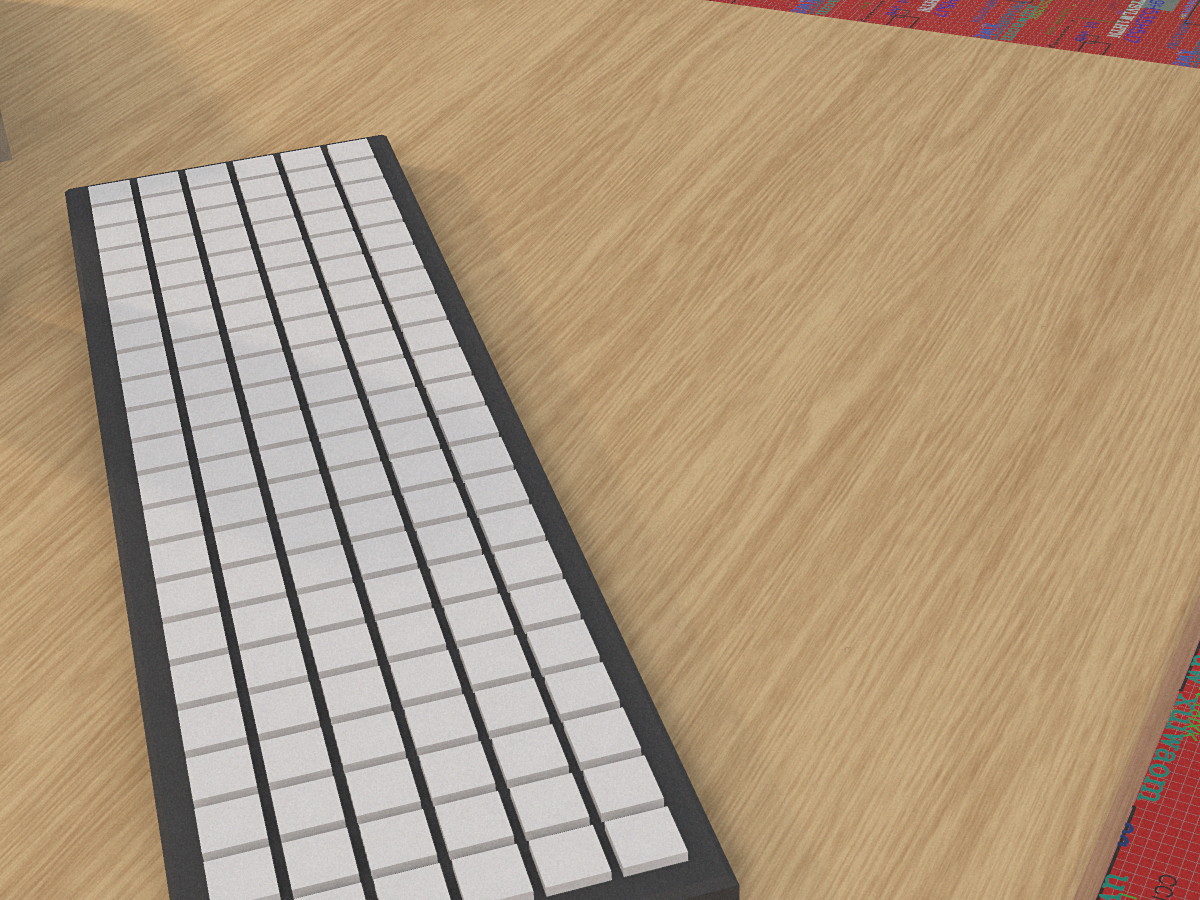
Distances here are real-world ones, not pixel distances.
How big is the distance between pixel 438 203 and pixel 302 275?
0.311 feet

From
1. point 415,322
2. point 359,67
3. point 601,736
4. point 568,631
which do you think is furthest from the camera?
point 359,67

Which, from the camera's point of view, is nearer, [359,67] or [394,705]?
[394,705]

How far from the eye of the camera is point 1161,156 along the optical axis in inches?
31.27

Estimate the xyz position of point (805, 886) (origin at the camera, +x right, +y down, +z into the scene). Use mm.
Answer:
(50, 106, 489)

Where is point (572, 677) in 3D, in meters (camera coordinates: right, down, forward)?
(-0.007, 0.060, 0.531)

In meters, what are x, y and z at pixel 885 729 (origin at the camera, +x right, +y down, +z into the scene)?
(0.076, 0.074, 0.533)

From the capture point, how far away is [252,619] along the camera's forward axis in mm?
559

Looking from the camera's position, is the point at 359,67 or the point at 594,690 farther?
the point at 359,67

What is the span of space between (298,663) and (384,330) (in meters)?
0.175

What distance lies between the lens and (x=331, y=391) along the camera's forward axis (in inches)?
25.74

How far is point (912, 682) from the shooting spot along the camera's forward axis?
1.795 feet

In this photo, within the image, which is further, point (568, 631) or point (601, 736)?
point (568, 631)

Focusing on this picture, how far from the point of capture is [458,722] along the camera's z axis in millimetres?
519

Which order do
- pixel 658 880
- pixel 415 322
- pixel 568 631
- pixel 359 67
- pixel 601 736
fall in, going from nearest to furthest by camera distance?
pixel 658 880
pixel 601 736
pixel 568 631
pixel 415 322
pixel 359 67

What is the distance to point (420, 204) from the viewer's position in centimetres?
79.6

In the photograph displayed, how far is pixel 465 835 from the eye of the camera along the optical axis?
0.486m

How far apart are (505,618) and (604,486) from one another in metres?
0.090

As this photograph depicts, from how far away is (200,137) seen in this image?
85.8 centimetres

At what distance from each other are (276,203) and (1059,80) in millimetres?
338

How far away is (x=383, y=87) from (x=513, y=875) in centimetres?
49.7

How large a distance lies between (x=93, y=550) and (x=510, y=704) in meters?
0.167

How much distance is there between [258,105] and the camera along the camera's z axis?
88.2cm
